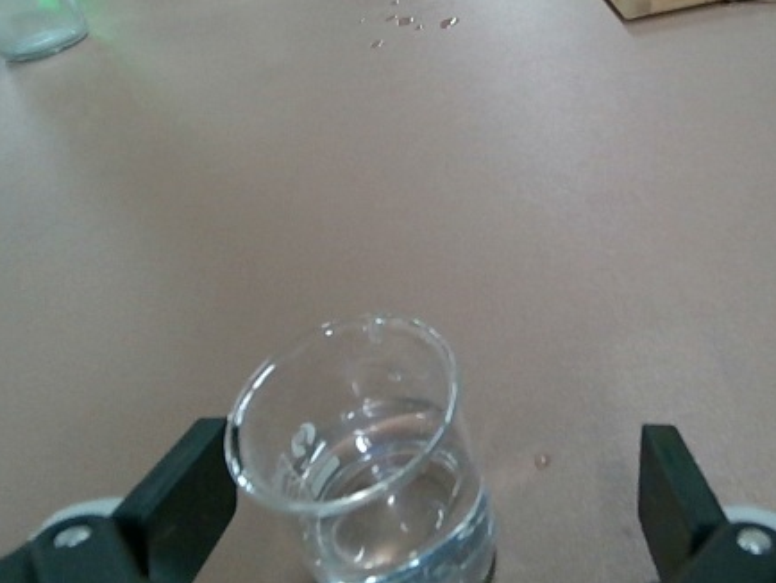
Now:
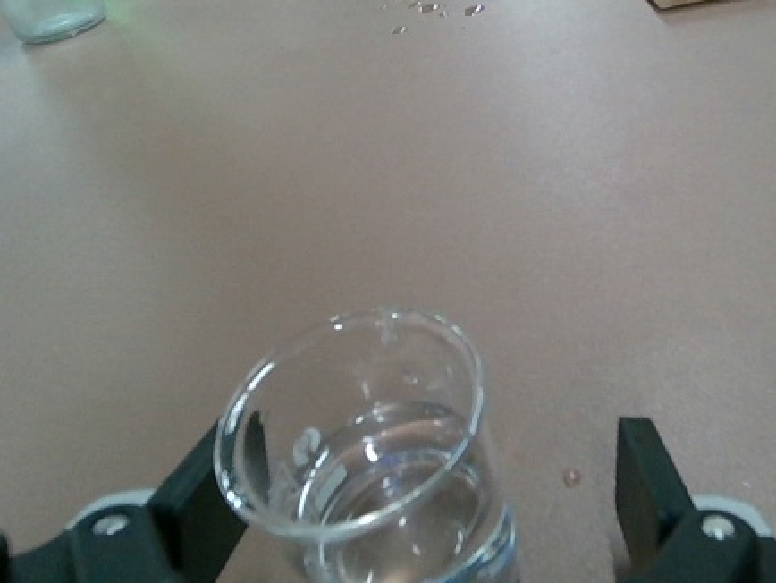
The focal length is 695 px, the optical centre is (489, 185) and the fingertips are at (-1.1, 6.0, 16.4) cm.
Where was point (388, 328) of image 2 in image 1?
[374, 332]
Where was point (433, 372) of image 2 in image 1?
[414, 371]
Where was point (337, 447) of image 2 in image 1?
[331, 440]
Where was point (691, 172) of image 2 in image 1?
[652, 178]
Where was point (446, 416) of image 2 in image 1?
[427, 410]
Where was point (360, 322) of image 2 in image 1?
[348, 328]
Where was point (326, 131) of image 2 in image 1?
[310, 145]
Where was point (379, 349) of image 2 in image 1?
[366, 351]
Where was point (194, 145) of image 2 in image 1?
[182, 161]
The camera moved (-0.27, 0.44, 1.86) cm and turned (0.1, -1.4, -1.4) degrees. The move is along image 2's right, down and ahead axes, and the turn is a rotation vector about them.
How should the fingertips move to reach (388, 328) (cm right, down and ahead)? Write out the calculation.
Match in image 1: (374, 332)
Lens distortion: small
Without the rotation = (374, 332) rotated by (-0.1, 1.4, 1.4) degrees = (388, 330)
Shift in y = 330 - 328 = 2 px, too small to triangulate
Depth ≈ 15.3 cm
Right of the camera = (x - centre x) × depth / focal length = (388 - 489) × 15.3 / 695 = -2.2 cm
Down from the camera = (y - centre y) × depth / focal length = (328 - 185) × 15.3 / 695 = 3.1 cm
From the fingertips = (right, down, depth) - fingertips = (-2.2, 3.1, 15.3) - (-1.1, 6.0, 16.4) = (-1.1, -2.9, -1.1) cm
If I closed now, would that point be between the fingertips? no
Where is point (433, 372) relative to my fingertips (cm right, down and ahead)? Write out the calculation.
Match in image 1: (414, 371)
Lens distortion: small
Without the rotation = (414, 371) rotated by (-0.1, 1.4, 1.4) degrees = (427, 370)
Shift in x = 427 - 433 = -6 px, too small to triangulate
Depth ≈ 15.4 cm
Right of the camera = (x - centre x) × depth / focal length = (433 - 489) × 15.4 / 695 = -1.2 cm
Down from the camera = (y - centre y) × depth / focal length = (372 - 185) × 15.4 / 695 = 4.1 cm
From the fingertips = (right, down, depth) - fingertips = (-1.2, 4.1, 15.4) - (-1.1, 6.0, 16.4) = (-0.1, -1.9, -1.0) cm
If I closed now, would that point be between the fingertips? no
